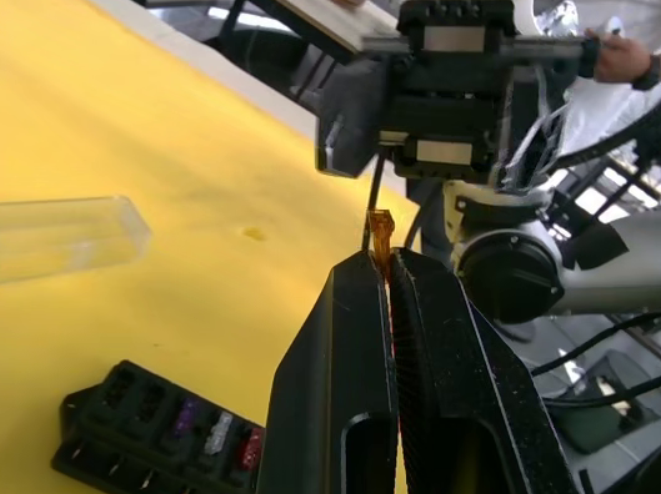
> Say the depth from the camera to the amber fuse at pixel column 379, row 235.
0.09m
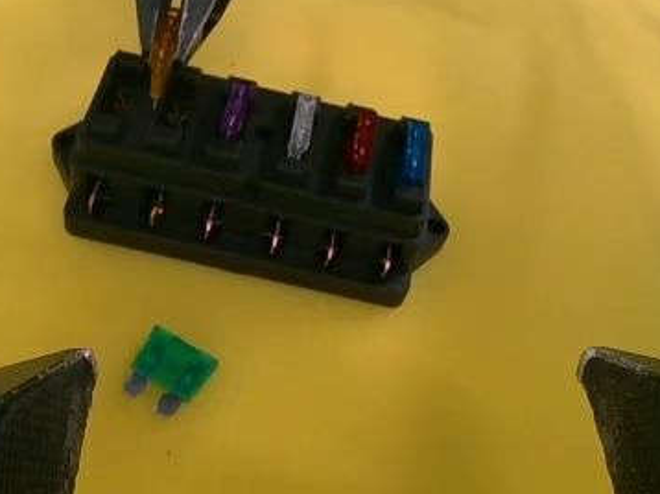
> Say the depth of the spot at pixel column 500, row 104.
0.26m
